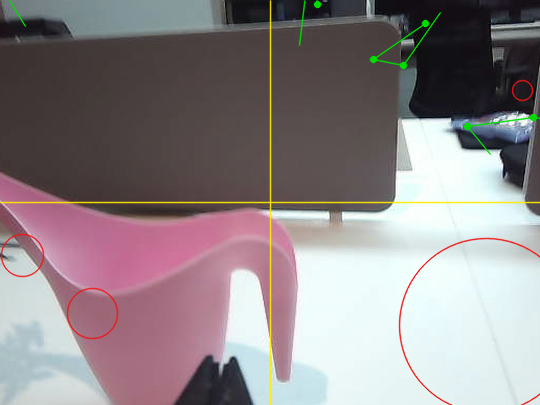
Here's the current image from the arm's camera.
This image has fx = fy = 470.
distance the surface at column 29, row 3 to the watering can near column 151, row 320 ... 91 in.
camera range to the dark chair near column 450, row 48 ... 108 in.
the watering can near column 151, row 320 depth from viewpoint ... 15 in.
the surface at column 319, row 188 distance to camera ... 33 in.
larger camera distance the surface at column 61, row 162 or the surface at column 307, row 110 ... The surface at column 61, row 162.
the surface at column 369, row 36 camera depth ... 28 in.
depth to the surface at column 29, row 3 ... 87 in.
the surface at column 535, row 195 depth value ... 30 in.
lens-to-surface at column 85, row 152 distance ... 35 in.
